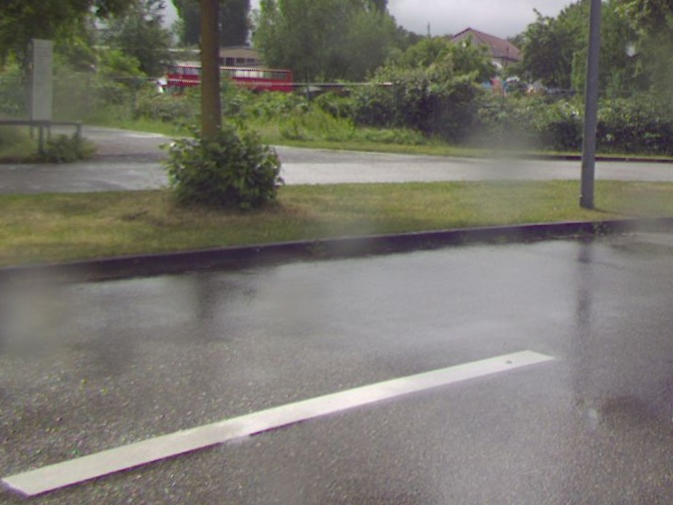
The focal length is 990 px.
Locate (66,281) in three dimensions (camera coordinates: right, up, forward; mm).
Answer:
(-2103, -190, 8596)

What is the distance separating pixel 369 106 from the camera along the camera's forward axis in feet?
101

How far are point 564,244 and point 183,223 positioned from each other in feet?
13.4

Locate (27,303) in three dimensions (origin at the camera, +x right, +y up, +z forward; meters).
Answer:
(-2.10, -0.31, 7.58)

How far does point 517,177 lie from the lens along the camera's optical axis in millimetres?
17410

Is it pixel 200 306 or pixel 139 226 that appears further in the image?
pixel 200 306

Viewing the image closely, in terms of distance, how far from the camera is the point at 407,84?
30.3 metres

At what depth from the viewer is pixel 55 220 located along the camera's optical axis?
439 inches

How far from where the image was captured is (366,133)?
93.2 ft

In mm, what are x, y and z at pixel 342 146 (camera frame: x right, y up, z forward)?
(183, 2422, 23962)

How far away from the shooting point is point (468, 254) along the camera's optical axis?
10.1 meters

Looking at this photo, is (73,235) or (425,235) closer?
(73,235)

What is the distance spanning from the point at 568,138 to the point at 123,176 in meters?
16.1

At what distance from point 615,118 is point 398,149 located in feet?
29.6

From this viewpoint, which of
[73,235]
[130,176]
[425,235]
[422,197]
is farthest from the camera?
[130,176]

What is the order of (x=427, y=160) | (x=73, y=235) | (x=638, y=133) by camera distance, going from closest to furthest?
(x=73, y=235)
(x=427, y=160)
(x=638, y=133)

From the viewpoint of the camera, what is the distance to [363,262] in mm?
9389

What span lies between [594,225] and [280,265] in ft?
15.4

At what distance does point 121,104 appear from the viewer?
39.0m

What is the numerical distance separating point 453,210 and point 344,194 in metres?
2.01

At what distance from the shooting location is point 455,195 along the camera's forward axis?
14.9m

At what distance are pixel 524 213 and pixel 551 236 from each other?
916 mm

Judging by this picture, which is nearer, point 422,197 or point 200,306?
point 200,306
